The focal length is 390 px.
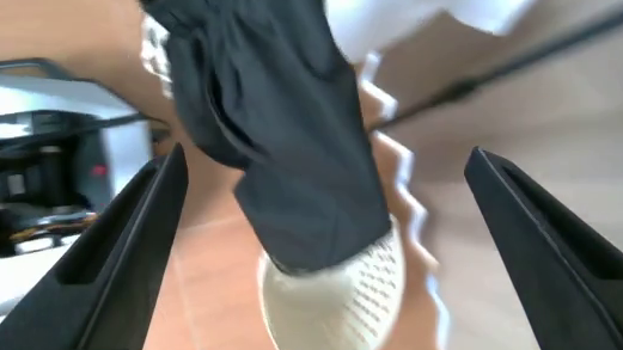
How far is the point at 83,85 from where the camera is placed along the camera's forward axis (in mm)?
945

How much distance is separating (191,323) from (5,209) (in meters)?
0.607

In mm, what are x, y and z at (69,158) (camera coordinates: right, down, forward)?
(-624, -43, 968)

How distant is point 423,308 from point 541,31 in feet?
3.056

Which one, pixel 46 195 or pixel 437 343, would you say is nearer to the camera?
pixel 46 195

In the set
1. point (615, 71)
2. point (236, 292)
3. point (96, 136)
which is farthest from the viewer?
point (236, 292)

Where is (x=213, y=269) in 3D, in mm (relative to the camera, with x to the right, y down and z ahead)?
(-310, 296, 1200)

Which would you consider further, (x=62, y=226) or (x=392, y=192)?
(x=392, y=192)

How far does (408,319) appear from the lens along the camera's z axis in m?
1.302

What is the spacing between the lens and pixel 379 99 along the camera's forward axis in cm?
136.1

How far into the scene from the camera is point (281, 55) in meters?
0.245

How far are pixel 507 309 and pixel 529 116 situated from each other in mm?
501

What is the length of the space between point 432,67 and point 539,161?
42.9 cm

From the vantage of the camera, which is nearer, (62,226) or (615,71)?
(615,71)

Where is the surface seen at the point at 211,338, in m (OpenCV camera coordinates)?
(-0.321, 0.520, 1.206)

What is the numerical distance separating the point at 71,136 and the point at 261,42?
0.928 meters

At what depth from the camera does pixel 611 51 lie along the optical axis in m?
0.635

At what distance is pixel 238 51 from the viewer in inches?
9.99

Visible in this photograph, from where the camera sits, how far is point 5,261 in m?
0.905

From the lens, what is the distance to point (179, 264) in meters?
1.175

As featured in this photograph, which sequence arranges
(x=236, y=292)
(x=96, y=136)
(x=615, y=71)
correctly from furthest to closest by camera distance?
(x=236, y=292) > (x=96, y=136) > (x=615, y=71)

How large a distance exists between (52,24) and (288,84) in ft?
3.758

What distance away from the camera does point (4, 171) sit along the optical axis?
2.889ft
